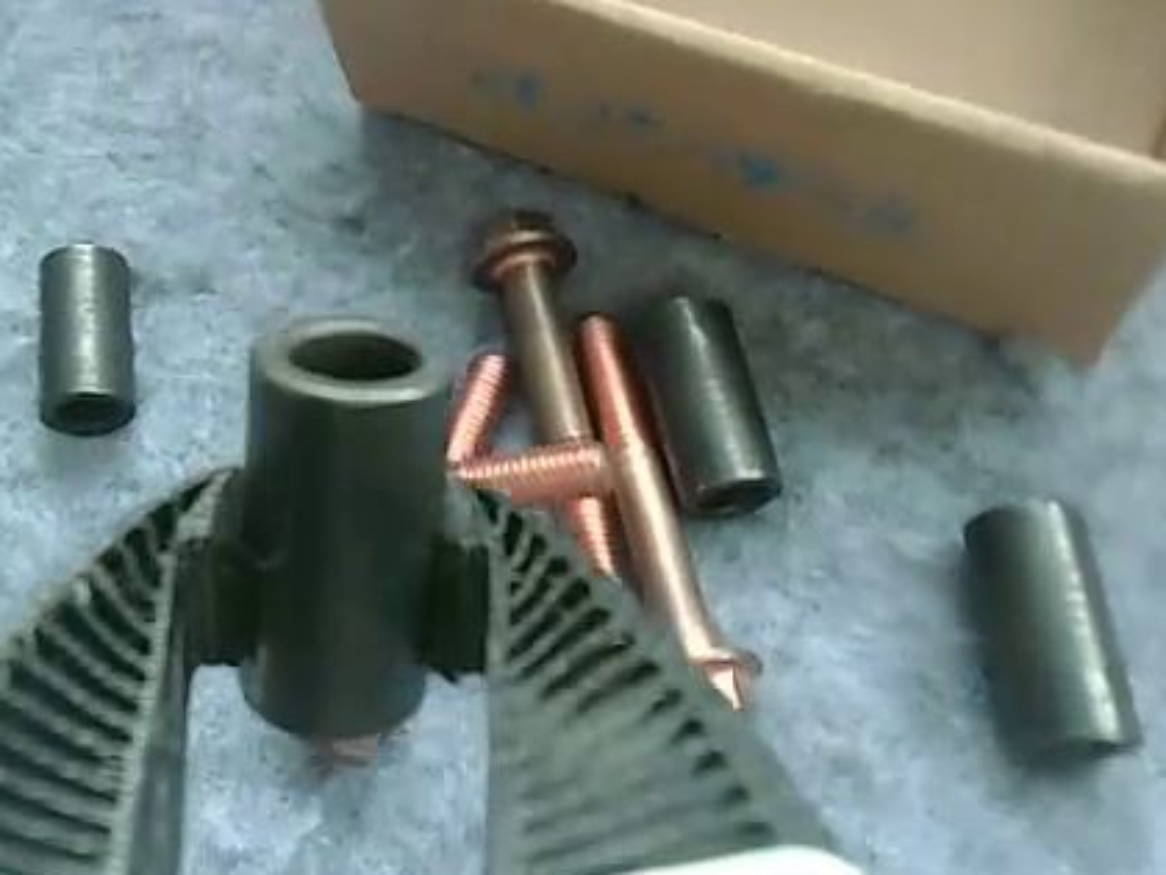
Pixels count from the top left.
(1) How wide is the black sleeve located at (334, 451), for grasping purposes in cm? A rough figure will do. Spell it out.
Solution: two centimetres
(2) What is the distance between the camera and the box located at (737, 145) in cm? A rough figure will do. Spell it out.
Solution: twenty-one centimetres
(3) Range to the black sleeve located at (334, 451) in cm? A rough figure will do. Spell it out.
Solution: ten centimetres
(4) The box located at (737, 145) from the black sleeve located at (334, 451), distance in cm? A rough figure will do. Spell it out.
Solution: thirteen centimetres
